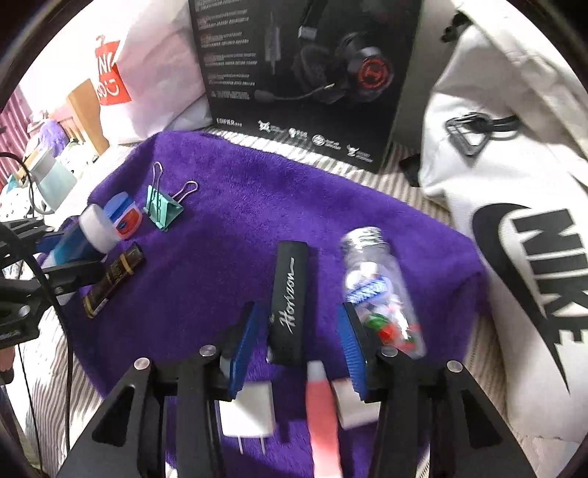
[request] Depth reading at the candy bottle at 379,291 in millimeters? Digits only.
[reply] 107
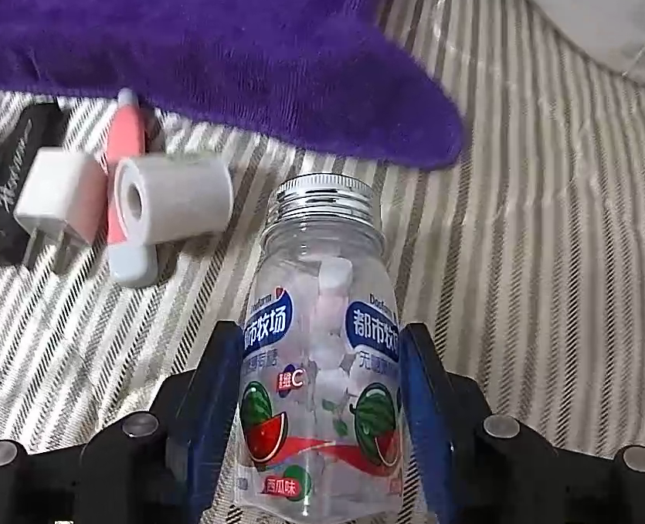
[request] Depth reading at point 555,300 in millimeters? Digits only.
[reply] 155
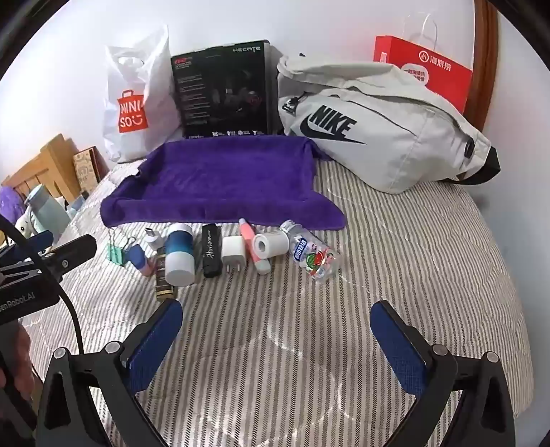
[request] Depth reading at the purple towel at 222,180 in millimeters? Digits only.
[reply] 374
